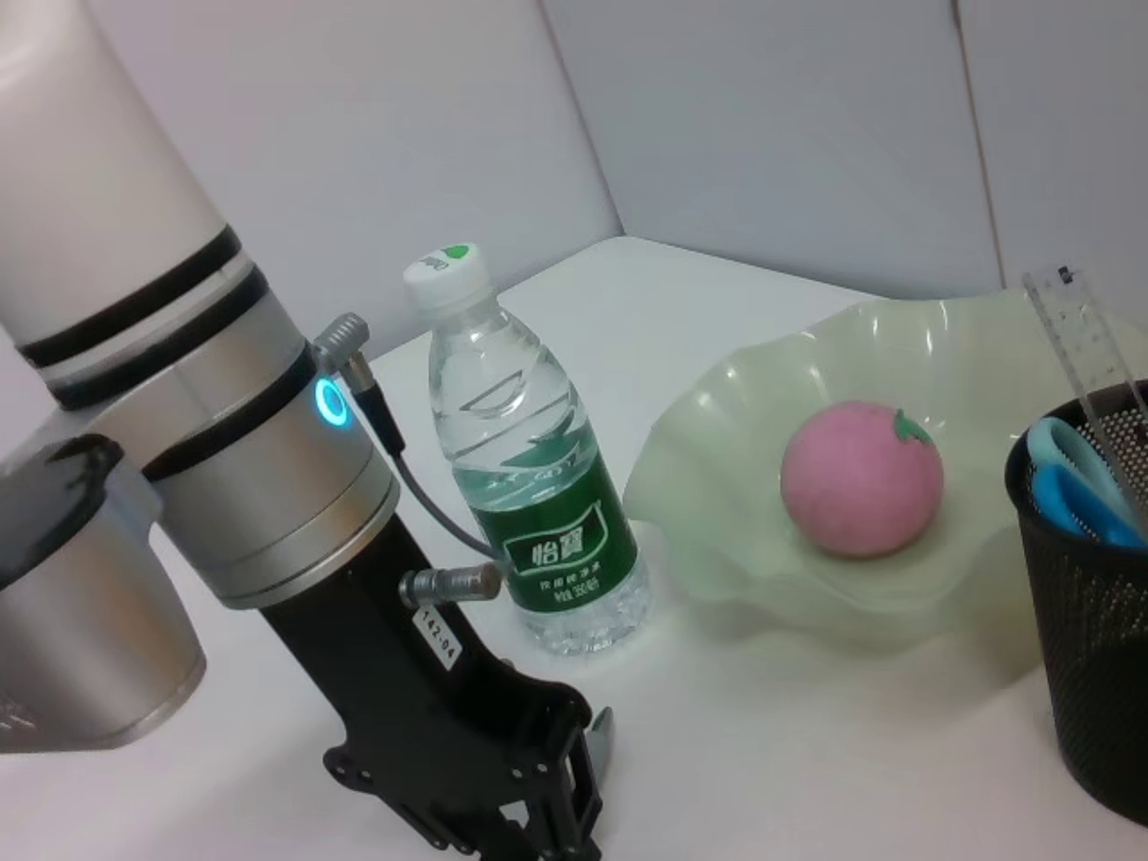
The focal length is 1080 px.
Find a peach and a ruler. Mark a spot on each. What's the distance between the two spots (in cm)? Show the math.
Peach: at (861, 478), depth ≈ 42.4 cm
Ruler: at (1075, 330), depth ≈ 31.0 cm
Difference across the image ≈ 5.6 cm
Depth difference = 42.4 − 31.0 = 11.4 cm
Total distance = √(difference across the image² + depth difference²) = √(5.6² + 11.4²) = 12.7 cm
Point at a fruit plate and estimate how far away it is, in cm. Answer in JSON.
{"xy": [718, 467], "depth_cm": 49.3}
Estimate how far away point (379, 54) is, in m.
0.799
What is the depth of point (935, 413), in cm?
50.7
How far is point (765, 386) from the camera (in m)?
0.516
